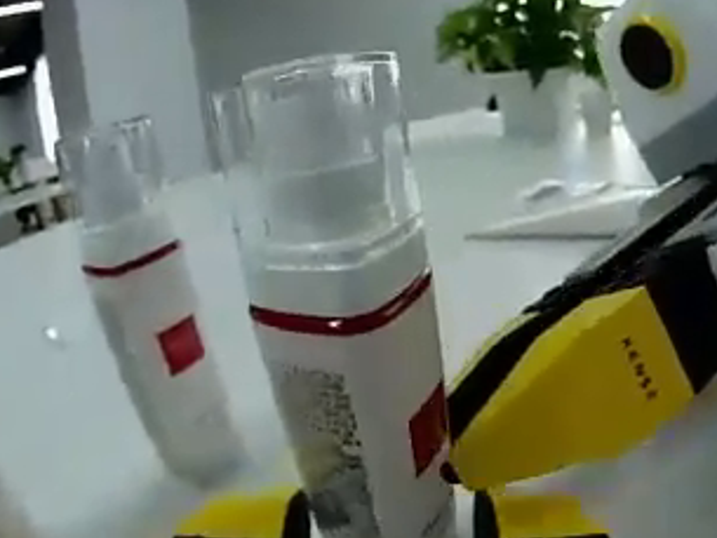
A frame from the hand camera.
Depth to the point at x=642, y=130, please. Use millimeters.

Approximately 149 millimeters.

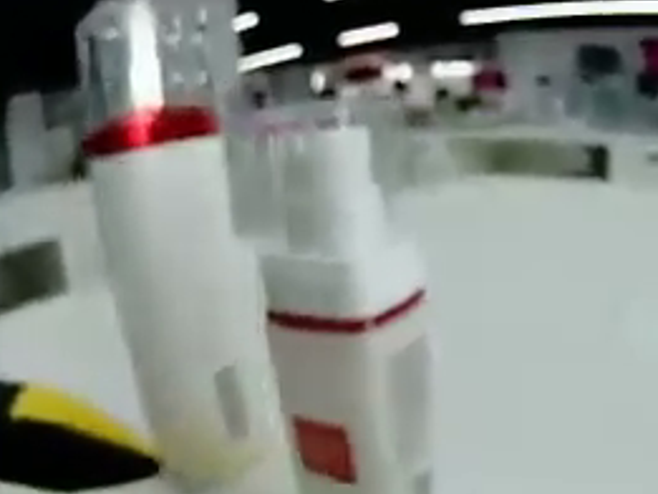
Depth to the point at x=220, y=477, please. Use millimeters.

Approximately 179 millimeters.

